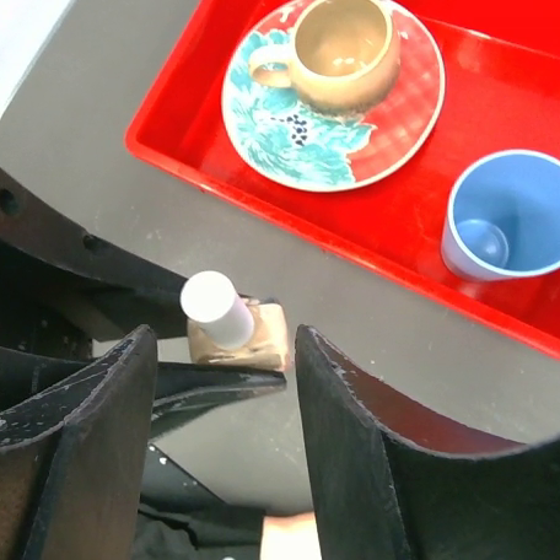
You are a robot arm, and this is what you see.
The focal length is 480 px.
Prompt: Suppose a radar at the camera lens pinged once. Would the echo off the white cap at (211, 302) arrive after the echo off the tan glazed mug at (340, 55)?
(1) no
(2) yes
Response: (1) no

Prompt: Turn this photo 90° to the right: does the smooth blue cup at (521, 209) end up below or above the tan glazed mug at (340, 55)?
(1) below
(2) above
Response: (1) below

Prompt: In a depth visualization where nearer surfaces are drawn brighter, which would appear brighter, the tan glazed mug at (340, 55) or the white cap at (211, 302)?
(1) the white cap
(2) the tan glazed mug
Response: (1) the white cap

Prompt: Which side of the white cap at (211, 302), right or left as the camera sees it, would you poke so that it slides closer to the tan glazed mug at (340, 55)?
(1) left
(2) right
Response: (1) left

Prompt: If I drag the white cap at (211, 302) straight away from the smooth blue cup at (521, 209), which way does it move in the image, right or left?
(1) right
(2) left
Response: (2) left

